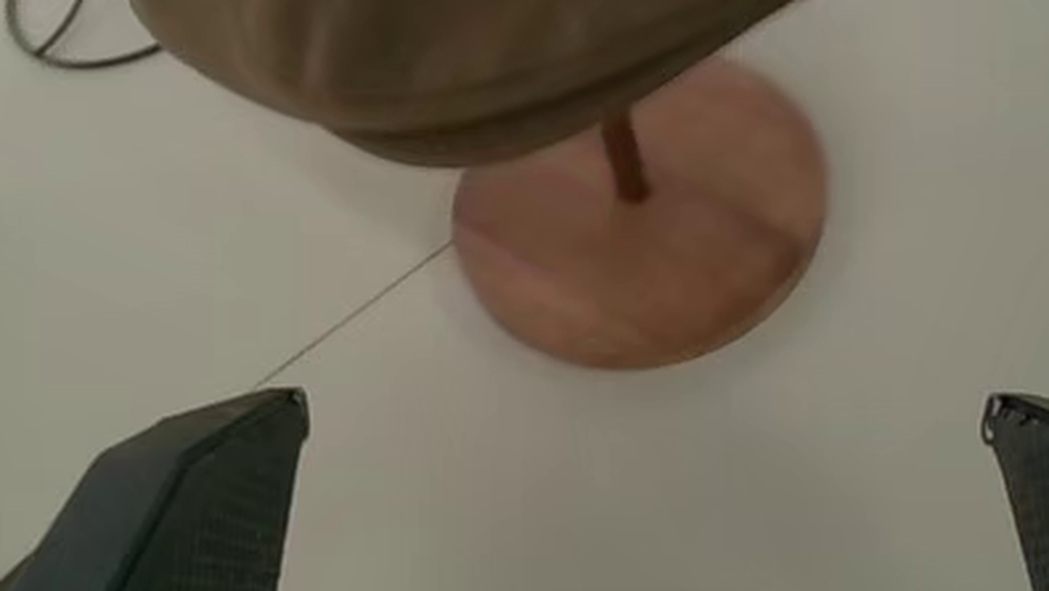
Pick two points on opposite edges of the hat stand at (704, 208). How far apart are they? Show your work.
Physical span ≈ 13.4 cm
Endpoints: (487, 308), (822, 155)
Apparent span = √((822 − 487)² + (308 − 155)²) = 368 px
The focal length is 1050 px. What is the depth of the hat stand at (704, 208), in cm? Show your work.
Depth = focal length × physical span / apparent span = 1050 × 13.4 / 368 = 38.2 cm
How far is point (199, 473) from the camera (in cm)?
7.7
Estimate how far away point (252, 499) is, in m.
0.088
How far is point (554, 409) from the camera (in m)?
0.362
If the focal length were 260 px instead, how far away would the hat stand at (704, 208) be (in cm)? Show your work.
Depth = focal length × physical span / apparent span = 260 × 13.4 / 368 = 9.5 cm
